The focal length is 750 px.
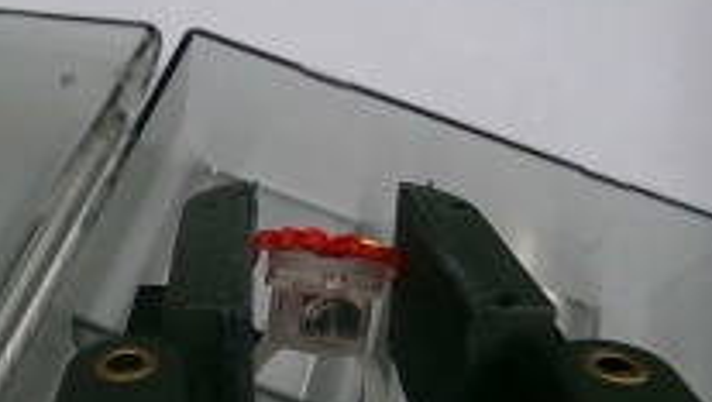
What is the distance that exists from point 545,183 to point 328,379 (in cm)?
6.2

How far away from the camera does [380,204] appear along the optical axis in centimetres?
18.2

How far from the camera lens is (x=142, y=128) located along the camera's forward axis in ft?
0.451

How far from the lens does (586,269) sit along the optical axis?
0.185m

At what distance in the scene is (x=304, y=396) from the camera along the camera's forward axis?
15.7 centimetres

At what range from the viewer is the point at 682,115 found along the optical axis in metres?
0.246

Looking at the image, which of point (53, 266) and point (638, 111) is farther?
point (638, 111)

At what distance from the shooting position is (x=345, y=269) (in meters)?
0.091

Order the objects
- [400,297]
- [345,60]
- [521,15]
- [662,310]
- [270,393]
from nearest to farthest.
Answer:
[400,297] < [270,393] < [662,310] < [345,60] < [521,15]

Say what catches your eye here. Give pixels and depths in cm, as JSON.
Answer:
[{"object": "open compartment box", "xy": [669, 286], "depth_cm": 17.9}]

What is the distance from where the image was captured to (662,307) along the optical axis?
0.181 metres

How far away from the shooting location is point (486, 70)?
235mm

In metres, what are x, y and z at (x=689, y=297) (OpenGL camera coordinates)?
(0.070, -0.021, -0.170)

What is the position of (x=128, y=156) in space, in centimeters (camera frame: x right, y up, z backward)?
(-4.2, 0.8, -13.4)

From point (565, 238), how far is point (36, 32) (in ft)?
0.427

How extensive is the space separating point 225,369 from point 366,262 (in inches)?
0.95

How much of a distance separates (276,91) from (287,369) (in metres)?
0.060

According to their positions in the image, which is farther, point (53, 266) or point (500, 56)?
point (500, 56)
